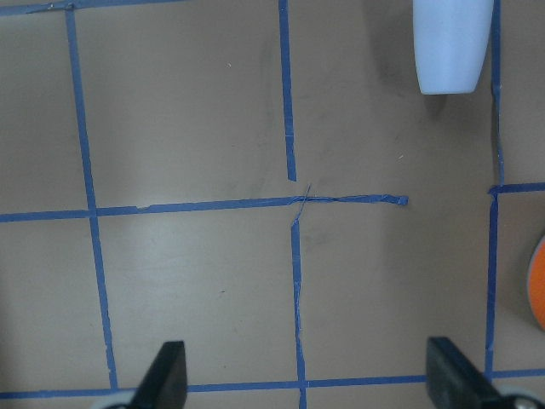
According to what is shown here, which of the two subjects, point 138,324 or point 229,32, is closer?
point 229,32

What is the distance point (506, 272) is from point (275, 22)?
40.4 centimetres

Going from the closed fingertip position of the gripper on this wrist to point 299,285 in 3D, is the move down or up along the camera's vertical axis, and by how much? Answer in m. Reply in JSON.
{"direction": "down", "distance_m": 0.040}

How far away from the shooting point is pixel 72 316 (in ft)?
1.64

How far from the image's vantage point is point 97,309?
0.50m

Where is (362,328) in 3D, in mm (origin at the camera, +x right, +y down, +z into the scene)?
(111, 153, 495)

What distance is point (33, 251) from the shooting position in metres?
0.49

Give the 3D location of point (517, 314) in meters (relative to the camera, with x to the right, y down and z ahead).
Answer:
(0.303, 0.135, 0.489)

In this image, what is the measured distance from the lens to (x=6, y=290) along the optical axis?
496 millimetres

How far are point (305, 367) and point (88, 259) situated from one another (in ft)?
1.00

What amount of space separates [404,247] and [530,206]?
15.6cm

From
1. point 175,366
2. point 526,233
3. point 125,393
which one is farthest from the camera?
point 125,393

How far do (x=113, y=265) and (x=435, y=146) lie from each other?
413 mm

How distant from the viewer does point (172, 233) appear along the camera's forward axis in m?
0.48

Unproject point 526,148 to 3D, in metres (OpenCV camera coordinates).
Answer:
(0.295, -0.067, 0.459)

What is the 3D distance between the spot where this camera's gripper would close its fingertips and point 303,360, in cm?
37.1

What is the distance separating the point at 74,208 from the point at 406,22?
0.44 m

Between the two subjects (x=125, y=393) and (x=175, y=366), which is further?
(x=125, y=393)

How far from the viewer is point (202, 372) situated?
508 millimetres

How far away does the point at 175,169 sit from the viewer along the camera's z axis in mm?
470

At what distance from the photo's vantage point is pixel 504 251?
0.48 metres

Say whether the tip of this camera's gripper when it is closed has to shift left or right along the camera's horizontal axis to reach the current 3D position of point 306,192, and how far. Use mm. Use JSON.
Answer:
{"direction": "right", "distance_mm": 26}

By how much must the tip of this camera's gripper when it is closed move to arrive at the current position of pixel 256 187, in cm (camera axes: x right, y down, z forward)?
(-3.2, -7.9, 31.1)

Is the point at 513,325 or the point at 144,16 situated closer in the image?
the point at 144,16

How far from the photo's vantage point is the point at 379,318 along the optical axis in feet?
1.62

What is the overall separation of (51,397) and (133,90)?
0.41 meters

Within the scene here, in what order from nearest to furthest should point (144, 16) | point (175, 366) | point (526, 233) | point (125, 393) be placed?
point (175, 366), point (144, 16), point (526, 233), point (125, 393)
